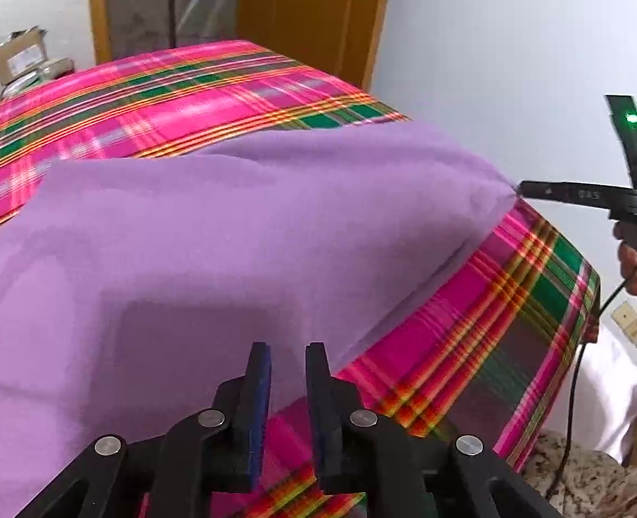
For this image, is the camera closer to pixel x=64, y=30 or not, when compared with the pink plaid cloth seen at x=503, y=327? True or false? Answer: false
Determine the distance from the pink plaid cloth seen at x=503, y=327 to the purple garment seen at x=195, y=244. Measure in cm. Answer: 21
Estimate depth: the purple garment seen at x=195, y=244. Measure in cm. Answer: 20
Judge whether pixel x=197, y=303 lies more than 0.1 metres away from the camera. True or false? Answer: true
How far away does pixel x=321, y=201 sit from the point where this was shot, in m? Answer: 0.24
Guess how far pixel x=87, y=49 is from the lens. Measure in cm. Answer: 93
